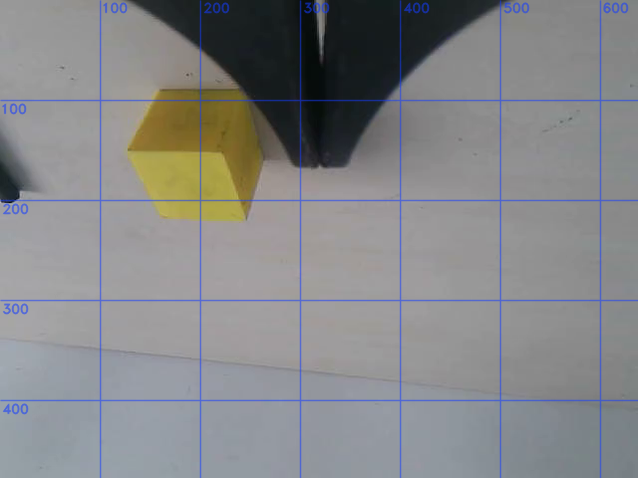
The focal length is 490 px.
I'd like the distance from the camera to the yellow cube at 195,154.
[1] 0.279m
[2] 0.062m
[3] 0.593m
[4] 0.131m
1
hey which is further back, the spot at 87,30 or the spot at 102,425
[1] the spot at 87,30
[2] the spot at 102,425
2
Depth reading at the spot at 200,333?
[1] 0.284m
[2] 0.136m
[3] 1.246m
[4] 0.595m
4
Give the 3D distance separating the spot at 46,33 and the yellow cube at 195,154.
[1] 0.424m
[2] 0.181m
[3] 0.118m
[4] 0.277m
3
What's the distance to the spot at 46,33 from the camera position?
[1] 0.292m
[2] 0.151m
1
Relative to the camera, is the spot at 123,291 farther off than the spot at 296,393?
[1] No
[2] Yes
1
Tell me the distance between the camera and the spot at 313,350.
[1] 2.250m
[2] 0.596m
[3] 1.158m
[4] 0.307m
2
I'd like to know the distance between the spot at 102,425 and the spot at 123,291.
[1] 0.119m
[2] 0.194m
2
